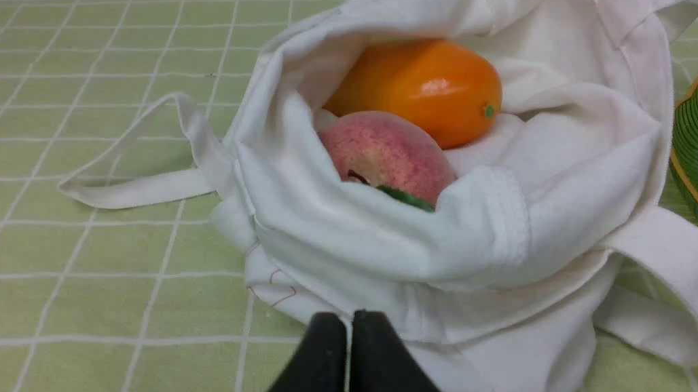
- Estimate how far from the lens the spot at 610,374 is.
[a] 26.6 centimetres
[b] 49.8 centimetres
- a
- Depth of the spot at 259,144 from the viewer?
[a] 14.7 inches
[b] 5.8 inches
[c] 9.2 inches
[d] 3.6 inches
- c
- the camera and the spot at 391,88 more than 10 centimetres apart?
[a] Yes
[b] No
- a
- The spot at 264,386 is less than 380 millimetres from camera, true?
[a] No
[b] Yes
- b
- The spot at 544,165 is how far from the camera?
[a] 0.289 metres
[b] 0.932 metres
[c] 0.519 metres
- a
